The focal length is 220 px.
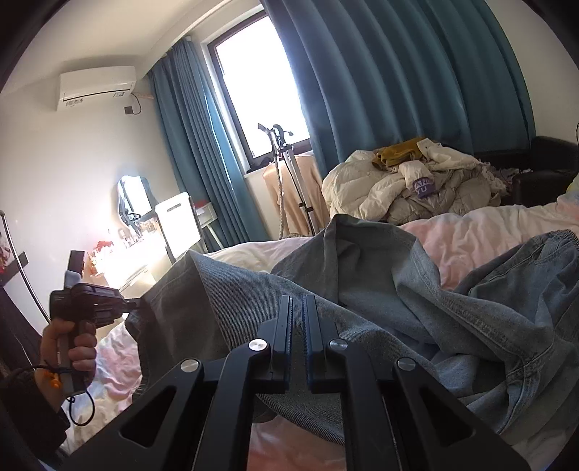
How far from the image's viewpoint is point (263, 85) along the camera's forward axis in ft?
4.790

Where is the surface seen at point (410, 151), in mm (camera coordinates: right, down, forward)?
(532, -425, 858)

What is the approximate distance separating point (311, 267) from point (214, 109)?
1716 mm

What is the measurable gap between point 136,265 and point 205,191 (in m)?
0.939

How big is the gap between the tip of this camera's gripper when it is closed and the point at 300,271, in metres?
0.282

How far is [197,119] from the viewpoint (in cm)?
152.4

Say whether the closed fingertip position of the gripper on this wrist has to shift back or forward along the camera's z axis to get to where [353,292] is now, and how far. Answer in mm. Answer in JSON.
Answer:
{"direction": "forward", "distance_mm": 233}

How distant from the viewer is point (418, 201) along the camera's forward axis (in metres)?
0.838

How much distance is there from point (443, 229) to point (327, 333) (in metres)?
0.456

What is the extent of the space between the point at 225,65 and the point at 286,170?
4.121ft

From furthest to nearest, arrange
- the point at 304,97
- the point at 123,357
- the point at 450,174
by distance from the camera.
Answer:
the point at 304,97 → the point at 450,174 → the point at 123,357

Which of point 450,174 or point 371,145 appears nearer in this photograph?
point 450,174

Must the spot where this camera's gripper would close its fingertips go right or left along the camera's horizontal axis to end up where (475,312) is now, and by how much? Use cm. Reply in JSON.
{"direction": "right", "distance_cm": 17.5}

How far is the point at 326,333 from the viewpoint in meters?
0.087

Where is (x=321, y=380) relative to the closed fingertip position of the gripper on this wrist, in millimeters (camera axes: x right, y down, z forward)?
(8, 9, -66)

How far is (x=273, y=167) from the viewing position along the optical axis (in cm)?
147.1

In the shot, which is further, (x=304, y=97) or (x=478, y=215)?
(x=304, y=97)

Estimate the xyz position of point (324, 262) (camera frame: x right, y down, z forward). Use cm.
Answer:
(5.5, 3.4, 41.5)

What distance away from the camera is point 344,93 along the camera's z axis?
3.759 ft

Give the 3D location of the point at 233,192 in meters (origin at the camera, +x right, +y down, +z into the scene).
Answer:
(-0.492, -0.411, 1.716)

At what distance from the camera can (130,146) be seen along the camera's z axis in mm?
1382

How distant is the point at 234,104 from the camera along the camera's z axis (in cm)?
158.9

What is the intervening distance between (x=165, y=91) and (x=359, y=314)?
2355 mm

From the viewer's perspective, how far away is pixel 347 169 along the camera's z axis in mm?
1111

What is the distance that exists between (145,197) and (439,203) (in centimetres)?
201.2

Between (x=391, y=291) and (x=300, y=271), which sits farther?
(x=300, y=271)

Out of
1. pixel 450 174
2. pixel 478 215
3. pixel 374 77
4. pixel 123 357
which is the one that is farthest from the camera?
pixel 374 77
